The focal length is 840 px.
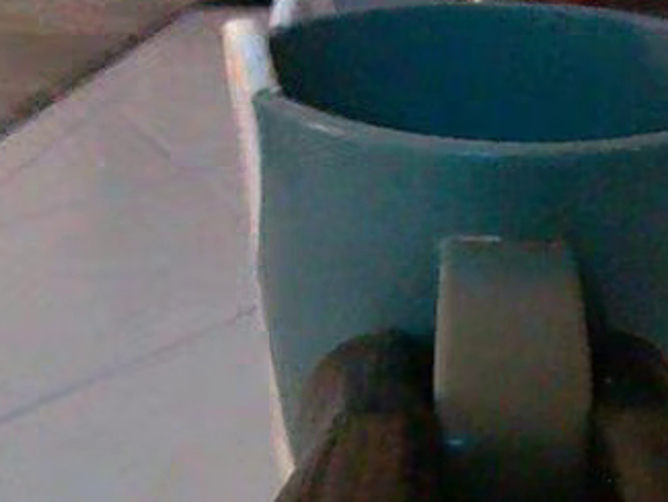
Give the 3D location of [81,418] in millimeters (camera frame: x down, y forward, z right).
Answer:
(39, 198, -58)

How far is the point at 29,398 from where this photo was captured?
8.12 inches

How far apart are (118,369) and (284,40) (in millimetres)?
105

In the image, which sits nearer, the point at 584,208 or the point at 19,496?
the point at 584,208

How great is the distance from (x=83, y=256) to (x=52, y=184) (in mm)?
63

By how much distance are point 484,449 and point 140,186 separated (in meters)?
0.263

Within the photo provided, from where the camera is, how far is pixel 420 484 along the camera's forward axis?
0.211 feet

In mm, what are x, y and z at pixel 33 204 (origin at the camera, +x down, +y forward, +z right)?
(-15, 305, -103)

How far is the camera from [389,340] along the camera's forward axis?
8.7 centimetres

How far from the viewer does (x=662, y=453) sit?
6.3 cm

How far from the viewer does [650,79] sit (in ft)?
0.467

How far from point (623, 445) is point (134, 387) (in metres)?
0.161

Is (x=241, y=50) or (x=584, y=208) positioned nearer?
(x=584, y=208)

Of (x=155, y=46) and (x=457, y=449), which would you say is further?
(x=155, y=46)

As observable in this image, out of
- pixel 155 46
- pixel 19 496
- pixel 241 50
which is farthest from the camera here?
pixel 155 46

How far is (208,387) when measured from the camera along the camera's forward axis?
0.677ft

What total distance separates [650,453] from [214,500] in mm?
126

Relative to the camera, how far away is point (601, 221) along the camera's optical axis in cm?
8.5

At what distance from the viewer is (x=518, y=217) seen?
0.277 feet

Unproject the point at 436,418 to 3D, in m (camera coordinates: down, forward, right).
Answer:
(0.015, 0.071, 0.009)

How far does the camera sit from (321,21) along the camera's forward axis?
151 millimetres

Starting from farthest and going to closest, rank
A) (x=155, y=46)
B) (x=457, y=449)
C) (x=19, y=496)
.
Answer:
(x=155, y=46) > (x=19, y=496) > (x=457, y=449)

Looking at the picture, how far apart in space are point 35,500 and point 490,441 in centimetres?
13.5
